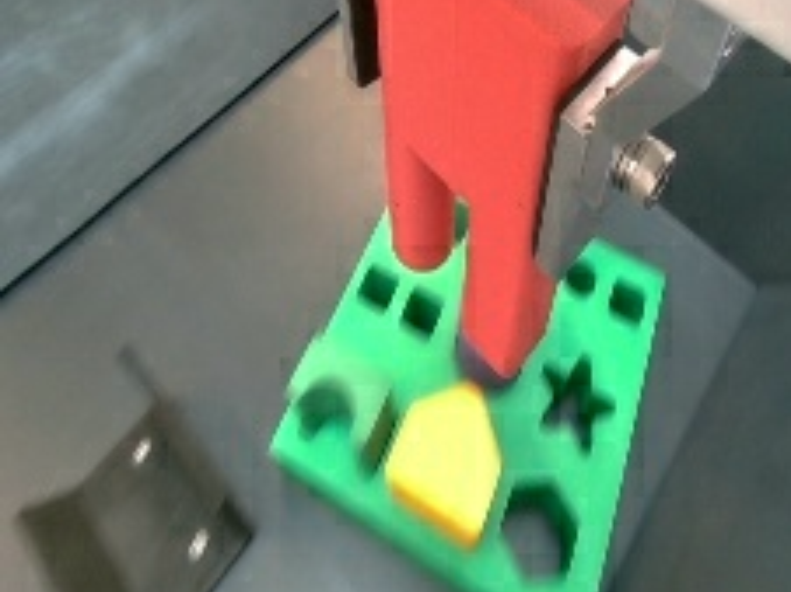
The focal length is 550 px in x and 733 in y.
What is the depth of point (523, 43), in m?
0.108
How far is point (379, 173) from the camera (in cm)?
54.9
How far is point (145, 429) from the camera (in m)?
0.429
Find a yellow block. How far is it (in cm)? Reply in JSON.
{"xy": [442, 464], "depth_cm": 32.8}
